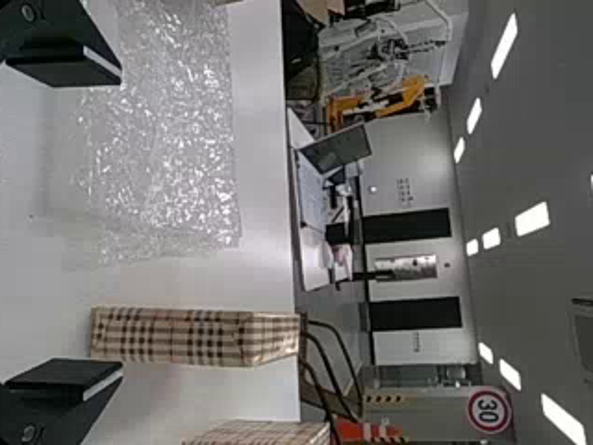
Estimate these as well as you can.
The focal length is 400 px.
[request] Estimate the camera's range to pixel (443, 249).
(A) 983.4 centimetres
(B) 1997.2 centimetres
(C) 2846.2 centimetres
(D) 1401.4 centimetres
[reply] A
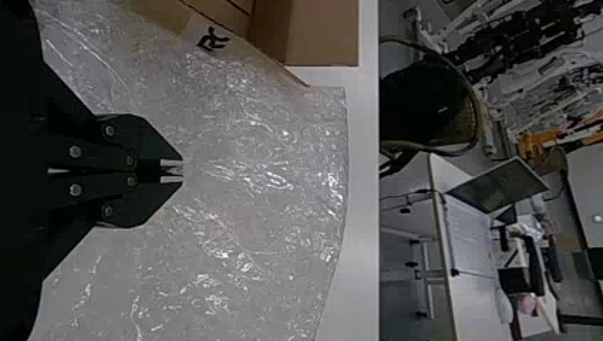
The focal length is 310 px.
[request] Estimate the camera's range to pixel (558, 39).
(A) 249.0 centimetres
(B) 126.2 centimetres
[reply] A
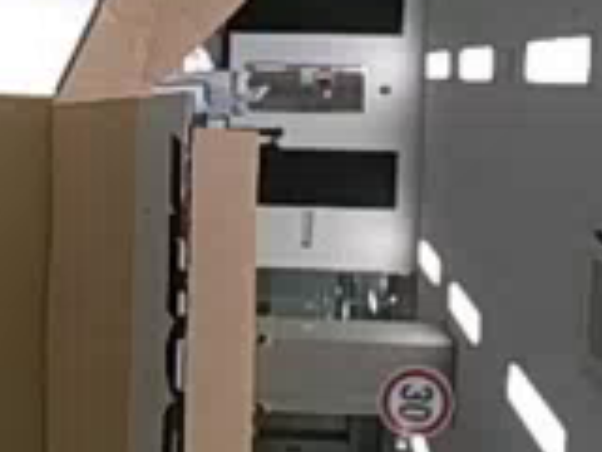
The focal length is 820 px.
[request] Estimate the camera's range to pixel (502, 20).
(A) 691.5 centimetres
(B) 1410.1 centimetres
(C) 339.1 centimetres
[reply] A
